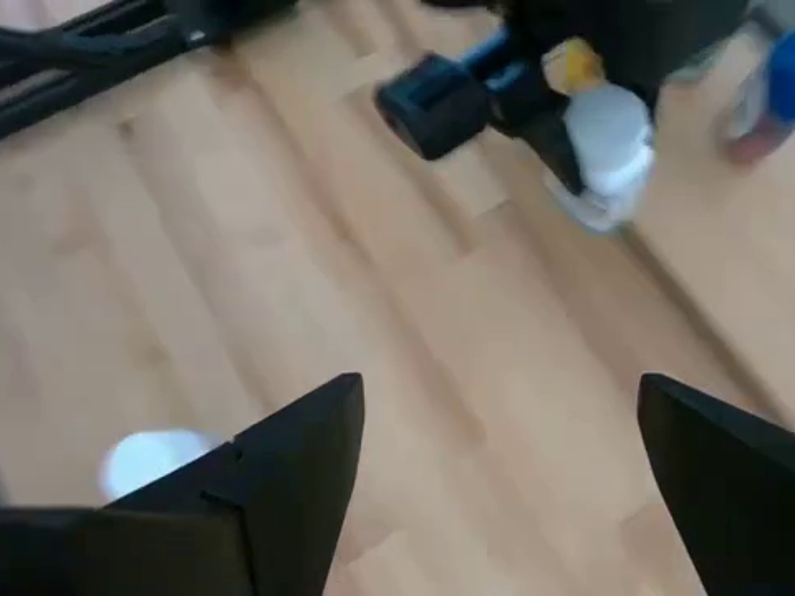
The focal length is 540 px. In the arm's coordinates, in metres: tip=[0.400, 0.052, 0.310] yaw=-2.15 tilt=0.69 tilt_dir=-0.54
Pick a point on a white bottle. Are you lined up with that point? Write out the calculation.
White bottle: at (605, 116)
Spot straight below the gripper: (484, 461)
Gap right in the image ≈ 0.056 m
Gap up in the image ≈ 0.150 m
Image right, in the arm's axes = (cos(yaw), sin(yaw)) = (cos(-2.15), sin(-2.15)) = (-0.547, -0.837)
Image up, in the arm's axes = (-sin(yaw), cos(yaw)) = (0.837, -0.547)
Move = gap right × image right + gap up × image up = 0.056 × (-0.547, -0.837) + 0.150 × (0.837, -0.547) = (0.095, -0.129) m
New position = tip + move = (0.400, 0.052) + (0.095, -0.129) = (0.495, -0.077) m
Distance to move = √(0.095² + (-0.129)²) = 0.160 m
Lined up (within 0.02 m)? 0.160 ≥ 0.02, so no
